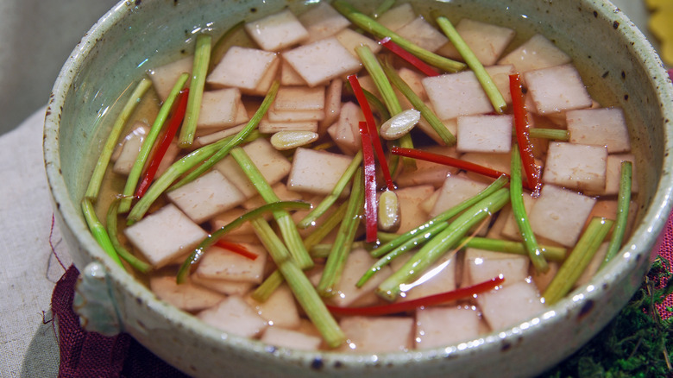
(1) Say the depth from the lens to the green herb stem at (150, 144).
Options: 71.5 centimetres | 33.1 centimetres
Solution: 33.1 centimetres
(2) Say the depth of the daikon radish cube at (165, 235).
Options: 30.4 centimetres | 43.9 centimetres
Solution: 30.4 centimetres
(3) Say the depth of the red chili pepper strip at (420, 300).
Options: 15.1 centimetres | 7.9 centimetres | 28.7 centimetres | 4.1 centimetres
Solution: 28.7 centimetres
